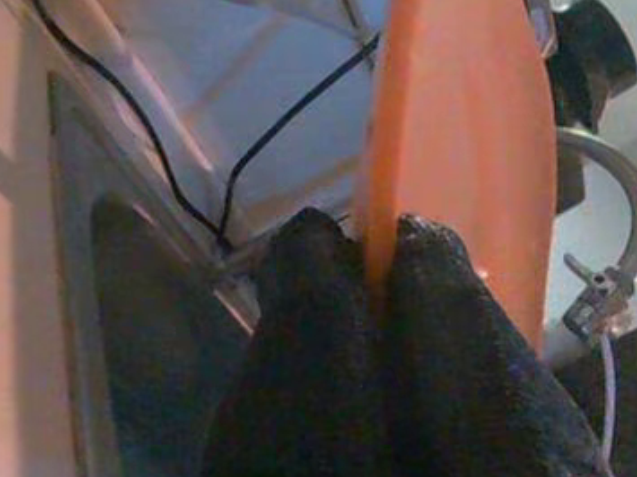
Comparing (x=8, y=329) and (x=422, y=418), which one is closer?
(x=422, y=418)

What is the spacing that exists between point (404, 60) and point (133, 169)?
1.519 ft

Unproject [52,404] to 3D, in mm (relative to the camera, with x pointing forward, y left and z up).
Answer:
(266, 98, -61)

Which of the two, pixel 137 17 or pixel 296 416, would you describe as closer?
pixel 296 416

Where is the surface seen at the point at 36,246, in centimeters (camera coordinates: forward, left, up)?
(31.5, 12.5, -0.4)

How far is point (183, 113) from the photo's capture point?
583 mm

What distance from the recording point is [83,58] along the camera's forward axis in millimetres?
503

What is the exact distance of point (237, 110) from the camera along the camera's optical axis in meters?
0.591

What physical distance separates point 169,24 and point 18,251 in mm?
278

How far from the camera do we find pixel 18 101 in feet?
1.224

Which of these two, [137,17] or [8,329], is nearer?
[8,329]

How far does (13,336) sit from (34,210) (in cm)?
8.7

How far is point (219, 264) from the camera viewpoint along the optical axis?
642mm

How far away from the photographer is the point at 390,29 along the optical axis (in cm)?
9.1

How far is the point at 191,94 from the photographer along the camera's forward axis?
22.46 inches

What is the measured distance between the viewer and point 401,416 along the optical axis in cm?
7.1

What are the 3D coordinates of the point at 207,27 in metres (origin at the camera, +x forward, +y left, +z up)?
(0.530, 0.084, 0.157)

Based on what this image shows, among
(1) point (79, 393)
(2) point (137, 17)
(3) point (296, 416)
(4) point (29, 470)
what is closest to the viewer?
(3) point (296, 416)

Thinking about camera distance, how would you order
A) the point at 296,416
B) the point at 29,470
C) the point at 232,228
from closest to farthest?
1. the point at 296,416
2. the point at 29,470
3. the point at 232,228

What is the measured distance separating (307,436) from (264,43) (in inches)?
20.35

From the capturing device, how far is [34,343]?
27.4 cm

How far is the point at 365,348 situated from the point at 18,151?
0.317 meters

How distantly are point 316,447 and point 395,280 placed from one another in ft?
0.085
